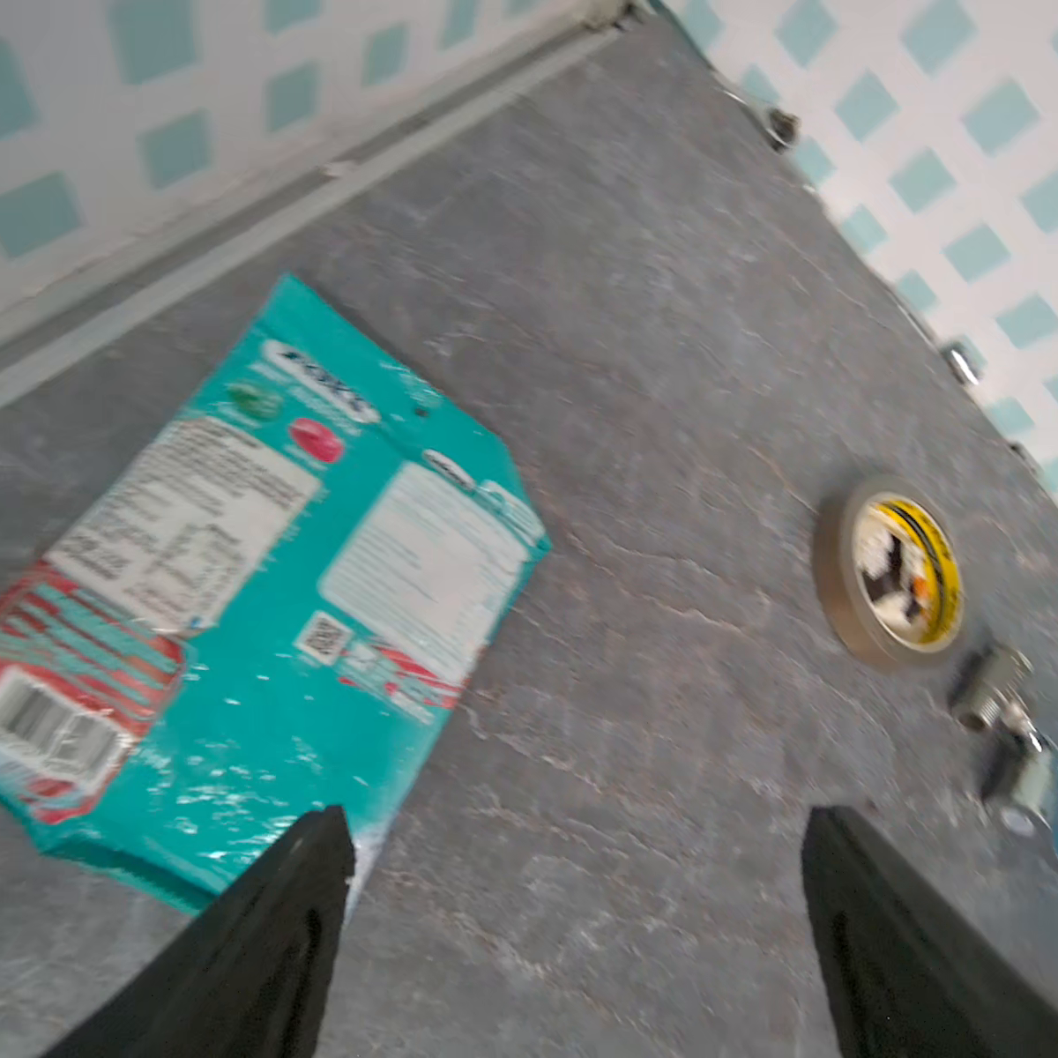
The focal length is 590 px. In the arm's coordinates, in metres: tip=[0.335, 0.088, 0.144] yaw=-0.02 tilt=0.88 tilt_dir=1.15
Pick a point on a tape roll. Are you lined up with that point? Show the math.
Tape roll: pixel (884, 563)
Going straight down, the gripper lands at: (415, 785)
Offset right in the picture ≈ 0.250 m
Offset up in the picture ≈ 0.097 m
Picture right, in the arm's axes = (cos(yaw), sin(yaw)) = (cos(-0.02), sin(-0.02)) = (1.000, -0.020)
Picture up, in the arm's axes = (-sin(yaw), cos(yaw)) = (0.020, 1.000)
Move = offset right × picture right + offset up × picture up = 0.250 × (1.000, -0.020) + 0.097 × (0.020, 1.000) = (0.252, 0.092) m
New position = tip + move = (0.335, 0.088) + (0.252, 0.092) = (0.587, 0.180) m
Length of the move = √(0.252² + 0.092²) = 0.268 m
Lined up (within 0.02 m)? 0.268 ≥ 0.02, so no
